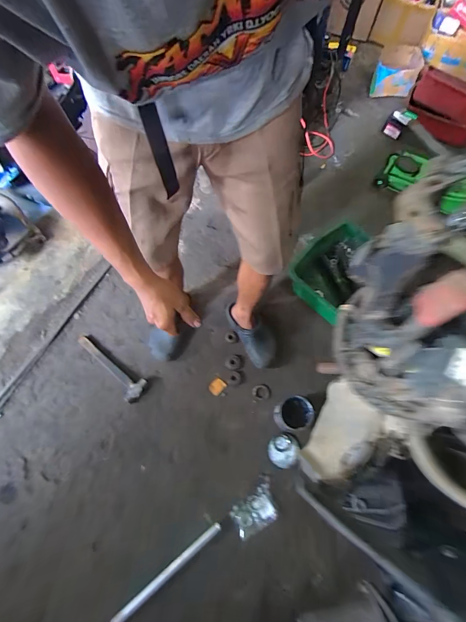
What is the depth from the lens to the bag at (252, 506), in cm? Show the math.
Opposite edges: (267, 475), (242, 540)
True size parallel to the image plane: about 20.3 cm
Size in pixels = sqrt((267 - 242)^2 + (540 - 475)^2) = 70 px
Focal length: about 290 px
Depth = focal length * true size / size in pixels = 290 * 20.3 / 70 = 84.1 cm
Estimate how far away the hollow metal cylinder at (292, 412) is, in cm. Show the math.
Opposite edges: (273, 414), (315, 414)
True size parallel to the image plane: about 13.2 cm
Size in pixels = 315 - 273 = 42 px
Depth = focal length * true size / size in pixels = 290 * 13.2 / 42 = 91.1 cm
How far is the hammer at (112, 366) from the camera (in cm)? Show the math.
Opposite edges: (78, 341), (143, 392)
True size parallel to the image plane: about 28.5 cm
Size in pixels = sqrt((143 - 78)^2 + (392 - 341)^2) = 83 px
Depth = focal length * true size / size in pixels = 290 * 28.5 / 83 = 99.6 cm
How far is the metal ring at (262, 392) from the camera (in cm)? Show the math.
Opposite edges: (251, 392), (271, 392)
True size parallel to the image plane: about 6.5 cm
Size in pixels = 271 - 251 = 20 px
Depth = focal length * true size / size in pixels = 290 * 6.5 / 20 = 94.2 cm
